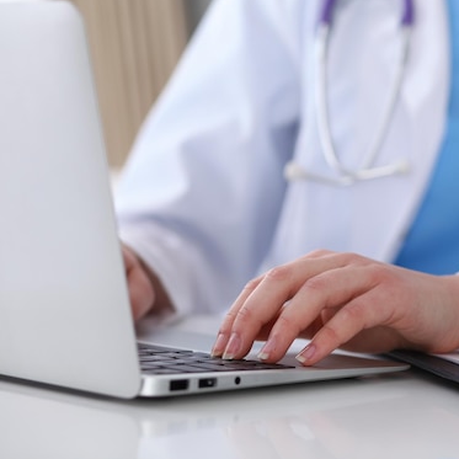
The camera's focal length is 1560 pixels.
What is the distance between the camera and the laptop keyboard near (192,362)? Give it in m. 0.868 m or so.
